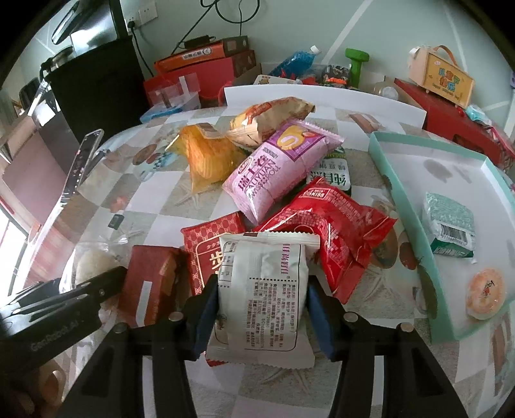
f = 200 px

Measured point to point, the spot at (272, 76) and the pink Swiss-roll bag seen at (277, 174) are 40.4 cm apart.
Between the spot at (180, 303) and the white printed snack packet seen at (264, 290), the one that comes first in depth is the white printed snack packet seen at (264, 290).
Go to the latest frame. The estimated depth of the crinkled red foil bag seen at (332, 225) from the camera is 10.6 cm.
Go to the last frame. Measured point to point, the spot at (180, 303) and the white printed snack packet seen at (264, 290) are 7.4 cm apart.
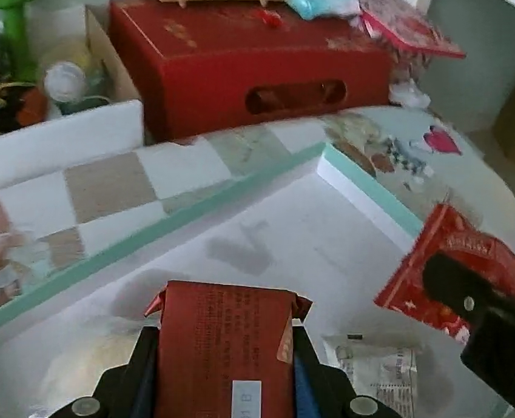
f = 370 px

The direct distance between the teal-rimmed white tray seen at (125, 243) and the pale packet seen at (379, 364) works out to 16.3 cm.
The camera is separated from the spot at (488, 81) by 119.9 cm.
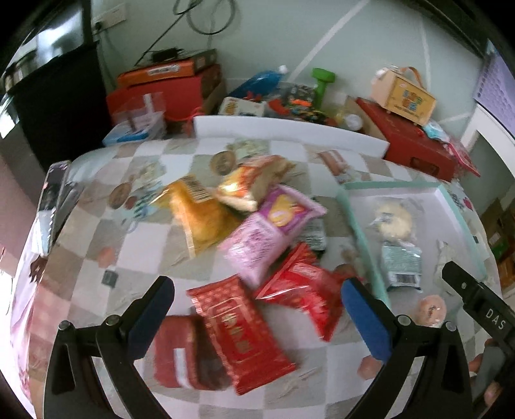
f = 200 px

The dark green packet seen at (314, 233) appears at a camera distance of 21.4 cm.
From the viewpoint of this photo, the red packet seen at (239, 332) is 16.2 cm away.
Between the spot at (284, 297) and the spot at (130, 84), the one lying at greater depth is the spot at (130, 84).
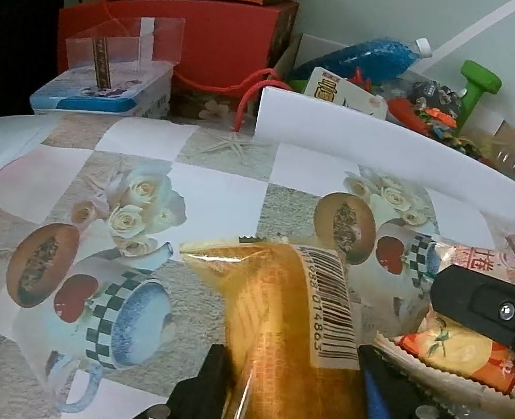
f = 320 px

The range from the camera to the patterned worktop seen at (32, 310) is 12.0 cm.
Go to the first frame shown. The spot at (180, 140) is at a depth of 19.8 cm.
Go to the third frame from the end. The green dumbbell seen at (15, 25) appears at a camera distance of 37.4 cm.
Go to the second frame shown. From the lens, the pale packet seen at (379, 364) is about 18.8 cm away.
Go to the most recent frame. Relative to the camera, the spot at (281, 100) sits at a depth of 24.9 cm.
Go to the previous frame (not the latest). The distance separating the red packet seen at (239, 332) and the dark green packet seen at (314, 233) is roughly 12.9 cm.
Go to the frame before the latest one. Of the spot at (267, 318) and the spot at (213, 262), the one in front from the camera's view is the spot at (267, 318).
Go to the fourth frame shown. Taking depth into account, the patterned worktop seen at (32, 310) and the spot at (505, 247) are 32.8 cm apart.
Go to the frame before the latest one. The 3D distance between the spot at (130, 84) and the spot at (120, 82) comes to 3.8 cm.
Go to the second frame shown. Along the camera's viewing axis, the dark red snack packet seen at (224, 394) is 9.3 cm out.
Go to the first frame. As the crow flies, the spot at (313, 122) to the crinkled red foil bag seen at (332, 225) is 21.4 cm.
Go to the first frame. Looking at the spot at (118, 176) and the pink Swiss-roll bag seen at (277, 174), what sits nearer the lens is the pink Swiss-roll bag seen at (277, 174).
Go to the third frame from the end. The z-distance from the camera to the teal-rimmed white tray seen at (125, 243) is 20.9 cm.
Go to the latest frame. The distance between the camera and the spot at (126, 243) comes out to 15.6 cm.
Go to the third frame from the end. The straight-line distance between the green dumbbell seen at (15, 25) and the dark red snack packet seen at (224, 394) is 51.0 cm.
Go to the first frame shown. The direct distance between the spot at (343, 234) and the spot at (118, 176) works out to 31.7 cm.
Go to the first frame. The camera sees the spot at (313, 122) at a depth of 25.3 cm.
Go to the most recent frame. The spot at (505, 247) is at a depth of 20.7 cm.
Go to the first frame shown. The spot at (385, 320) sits 11.2 cm from the camera.
